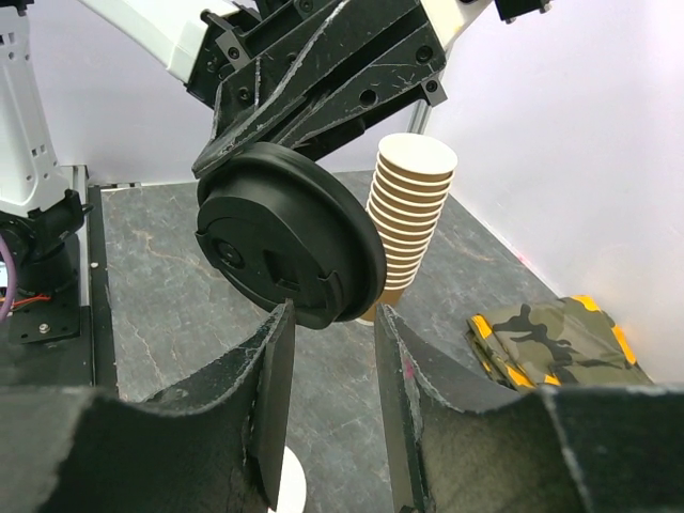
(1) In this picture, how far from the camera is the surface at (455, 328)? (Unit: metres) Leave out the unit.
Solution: 0.639
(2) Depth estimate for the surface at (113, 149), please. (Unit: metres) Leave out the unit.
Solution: 0.782
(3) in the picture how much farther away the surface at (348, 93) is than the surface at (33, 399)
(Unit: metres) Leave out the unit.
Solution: 0.150
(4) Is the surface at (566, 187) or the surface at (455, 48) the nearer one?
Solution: surface at (566, 187)
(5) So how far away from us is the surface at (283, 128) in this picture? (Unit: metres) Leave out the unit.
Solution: 0.176
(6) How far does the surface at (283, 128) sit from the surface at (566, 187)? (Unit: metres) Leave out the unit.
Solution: 0.689
